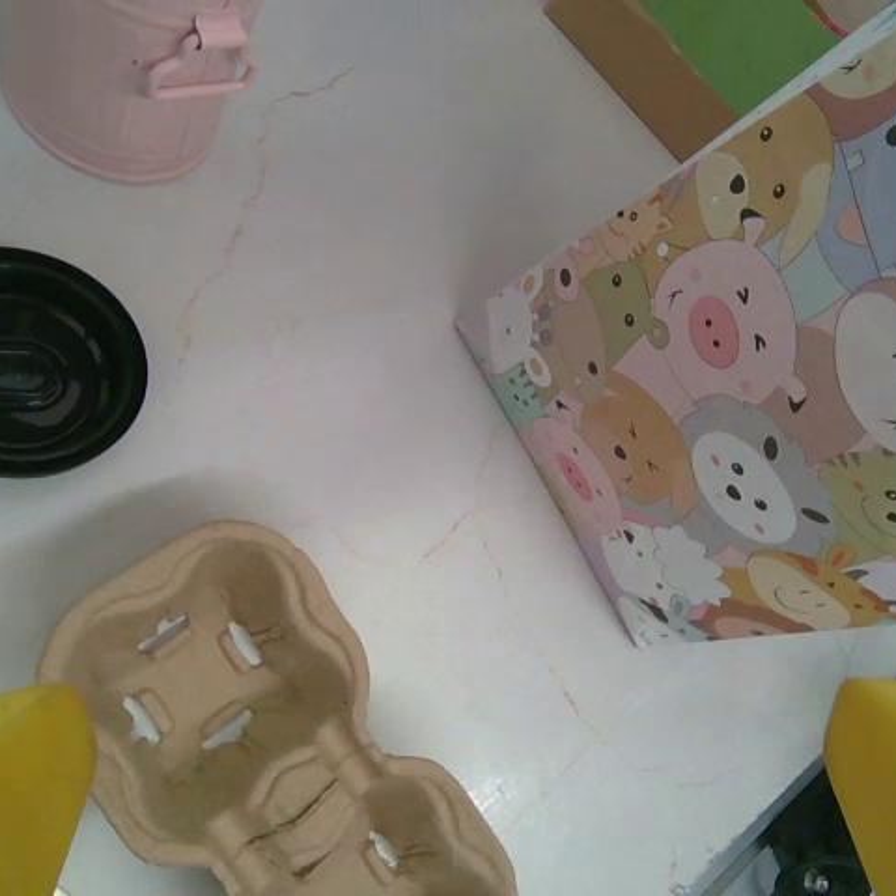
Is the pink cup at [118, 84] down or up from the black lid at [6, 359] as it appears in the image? Up
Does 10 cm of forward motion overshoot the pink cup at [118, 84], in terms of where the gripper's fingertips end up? Nope
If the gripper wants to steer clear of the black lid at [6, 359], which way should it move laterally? Right
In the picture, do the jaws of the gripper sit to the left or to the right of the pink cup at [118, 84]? Right
